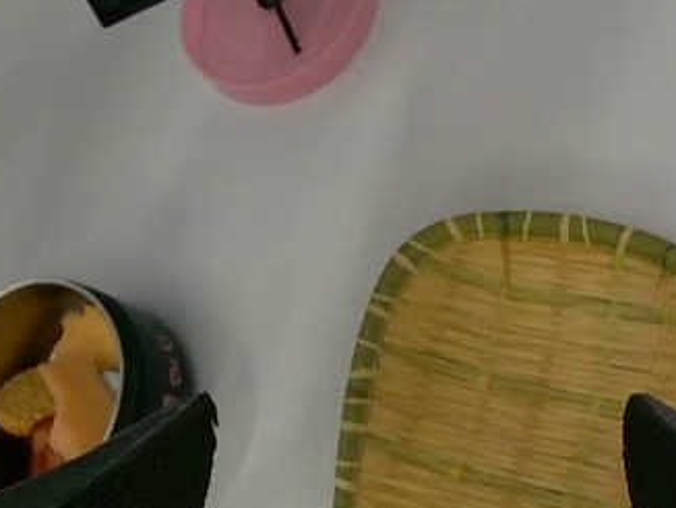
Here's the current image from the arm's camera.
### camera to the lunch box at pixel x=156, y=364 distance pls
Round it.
about 16 in

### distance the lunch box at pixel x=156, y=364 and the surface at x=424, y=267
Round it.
about 6 in

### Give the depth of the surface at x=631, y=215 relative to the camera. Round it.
about 15 in

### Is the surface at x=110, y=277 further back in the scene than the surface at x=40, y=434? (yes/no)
yes

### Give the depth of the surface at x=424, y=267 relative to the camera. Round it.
about 15 in

